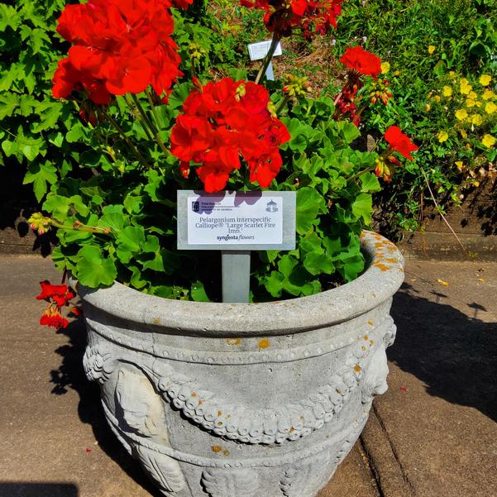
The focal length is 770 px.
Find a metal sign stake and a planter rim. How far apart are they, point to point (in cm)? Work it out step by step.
Metal sign stake: at (236, 275), depth ≈ 85.1 cm
Planter rim: at (261, 313), depth ≈ 79.2 cm
Difference in the image plane ≈ 4.5 cm
Depth difference = 85.1 − 79.2 = 5.9 cm
Straight-line distance = √(difference in the image plane² + depth difference²) = √(4.5² + 5.9²) = 7.4 cm
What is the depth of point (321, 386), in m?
0.849
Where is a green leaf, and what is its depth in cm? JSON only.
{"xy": [308, 208], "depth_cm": 86.8}
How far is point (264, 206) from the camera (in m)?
0.817
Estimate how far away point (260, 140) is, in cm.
75.7
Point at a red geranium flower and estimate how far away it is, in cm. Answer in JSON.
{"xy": [228, 133], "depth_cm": 74.5}
